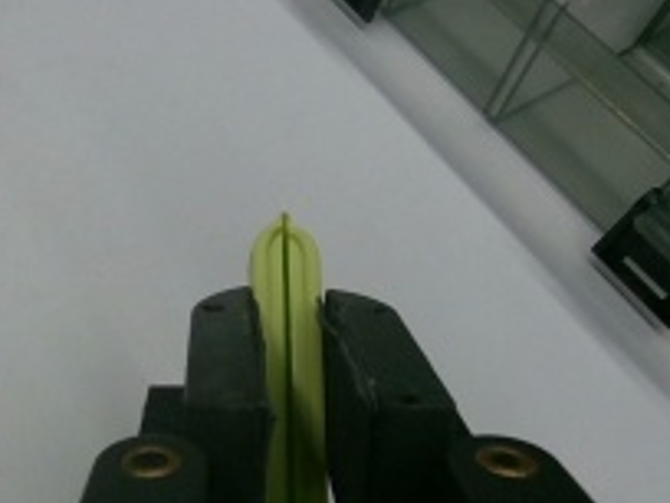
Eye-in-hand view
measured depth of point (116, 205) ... 174 mm
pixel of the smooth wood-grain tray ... not found
